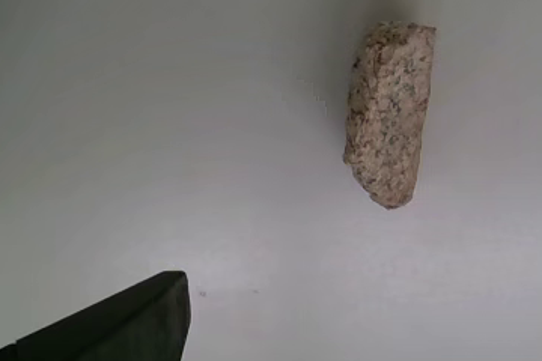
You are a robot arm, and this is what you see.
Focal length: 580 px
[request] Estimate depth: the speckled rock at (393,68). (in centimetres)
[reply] 17.5 cm.
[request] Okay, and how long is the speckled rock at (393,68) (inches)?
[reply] 2.3 in.
